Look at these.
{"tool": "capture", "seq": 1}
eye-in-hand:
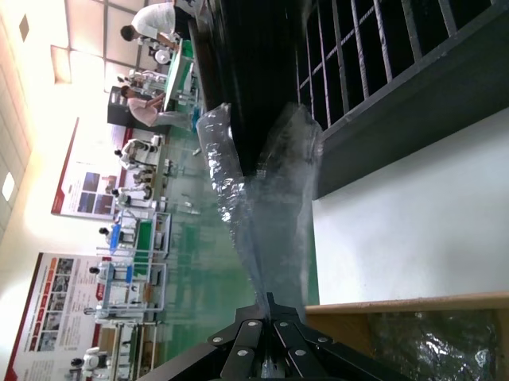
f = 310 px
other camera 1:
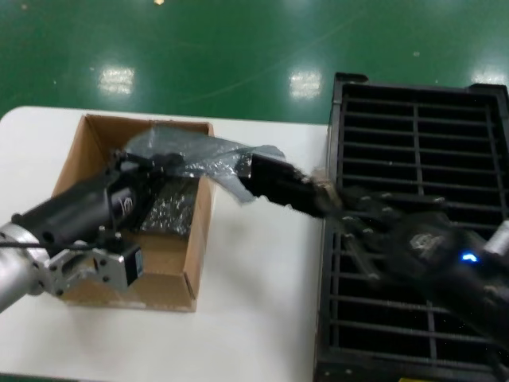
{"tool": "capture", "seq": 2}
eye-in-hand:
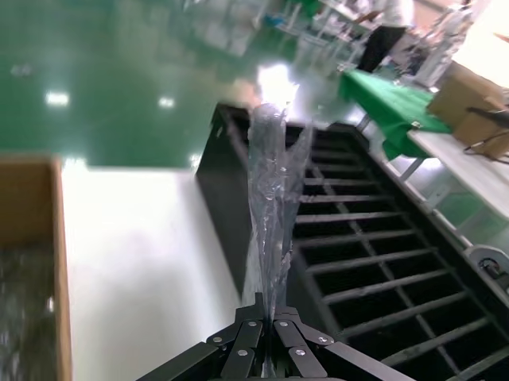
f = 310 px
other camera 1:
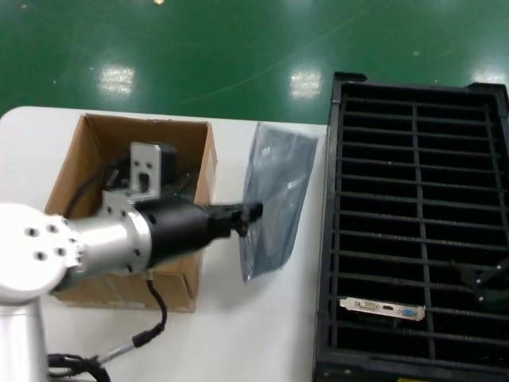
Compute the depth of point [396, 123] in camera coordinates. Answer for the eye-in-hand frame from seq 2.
roughly 154 cm
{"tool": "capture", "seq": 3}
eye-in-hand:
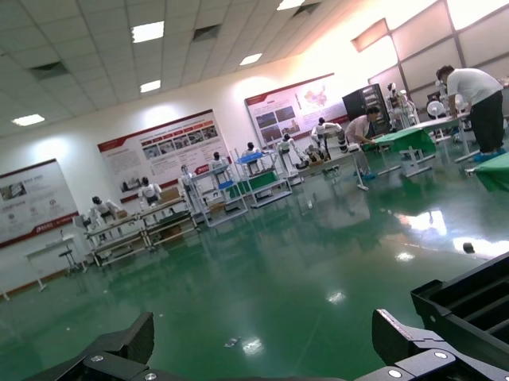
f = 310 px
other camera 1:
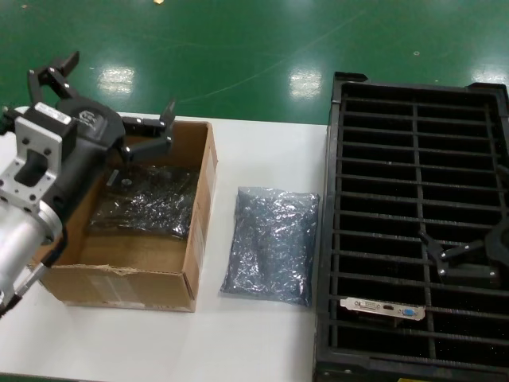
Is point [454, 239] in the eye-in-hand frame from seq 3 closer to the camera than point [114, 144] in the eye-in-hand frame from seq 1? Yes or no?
yes
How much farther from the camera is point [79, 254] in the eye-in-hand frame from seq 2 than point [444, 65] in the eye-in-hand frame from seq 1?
11 cm
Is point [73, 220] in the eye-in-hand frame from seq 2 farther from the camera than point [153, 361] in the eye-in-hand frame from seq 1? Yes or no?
no
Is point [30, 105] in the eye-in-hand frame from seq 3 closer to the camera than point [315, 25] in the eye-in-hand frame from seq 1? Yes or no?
no
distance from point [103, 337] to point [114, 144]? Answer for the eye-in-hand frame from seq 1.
roughly 434 cm
